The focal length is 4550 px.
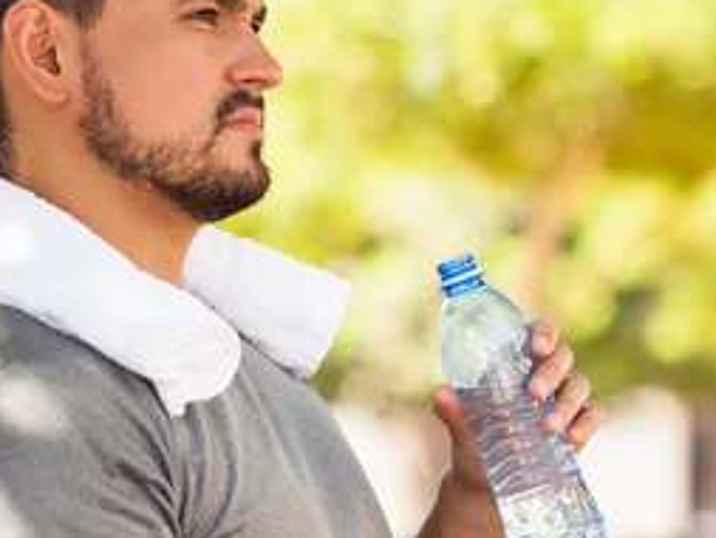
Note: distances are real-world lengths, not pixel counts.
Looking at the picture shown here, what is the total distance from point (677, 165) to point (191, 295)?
17.9m

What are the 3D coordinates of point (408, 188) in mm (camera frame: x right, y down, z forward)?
(441, -698, 39379)

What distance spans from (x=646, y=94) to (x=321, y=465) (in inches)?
640

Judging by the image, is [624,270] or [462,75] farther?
[624,270]

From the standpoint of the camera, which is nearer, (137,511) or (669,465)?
(137,511)

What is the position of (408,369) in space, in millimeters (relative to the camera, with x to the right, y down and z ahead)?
(590, 1164, 52749)

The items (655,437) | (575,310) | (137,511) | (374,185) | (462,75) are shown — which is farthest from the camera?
(655,437)

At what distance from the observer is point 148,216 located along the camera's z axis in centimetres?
410

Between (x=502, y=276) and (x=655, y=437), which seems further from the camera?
(x=655, y=437)

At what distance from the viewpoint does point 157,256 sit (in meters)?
4.13

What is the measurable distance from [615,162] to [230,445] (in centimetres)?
1790

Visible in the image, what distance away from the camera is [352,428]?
79348 mm

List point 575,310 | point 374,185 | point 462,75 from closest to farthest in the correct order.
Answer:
1. point 462,75
2. point 374,185
3. point 575,310

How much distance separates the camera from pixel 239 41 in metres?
4.11

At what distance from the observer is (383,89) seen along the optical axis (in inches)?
816

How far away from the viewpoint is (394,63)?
20.4m

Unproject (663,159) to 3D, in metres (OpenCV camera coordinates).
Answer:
(1.46, -0.52, 21.75)

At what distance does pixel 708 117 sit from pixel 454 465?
1588cm

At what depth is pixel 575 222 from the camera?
40626 mm

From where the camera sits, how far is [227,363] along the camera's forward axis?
12.6 feet

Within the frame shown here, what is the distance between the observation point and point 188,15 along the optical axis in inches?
161

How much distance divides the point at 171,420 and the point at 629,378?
53.8 m

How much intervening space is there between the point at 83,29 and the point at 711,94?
16.3 m
